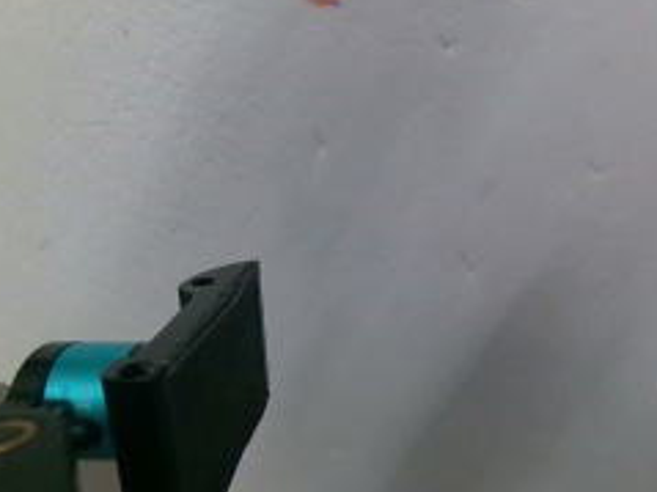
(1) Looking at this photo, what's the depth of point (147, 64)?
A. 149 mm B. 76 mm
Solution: A
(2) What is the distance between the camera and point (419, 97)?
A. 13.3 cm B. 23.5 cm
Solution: A
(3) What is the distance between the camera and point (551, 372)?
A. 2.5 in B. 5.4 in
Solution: B
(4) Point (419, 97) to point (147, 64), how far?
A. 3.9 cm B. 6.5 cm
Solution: B
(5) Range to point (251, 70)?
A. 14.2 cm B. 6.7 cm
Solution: A
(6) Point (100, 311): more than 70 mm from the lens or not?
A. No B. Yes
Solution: B
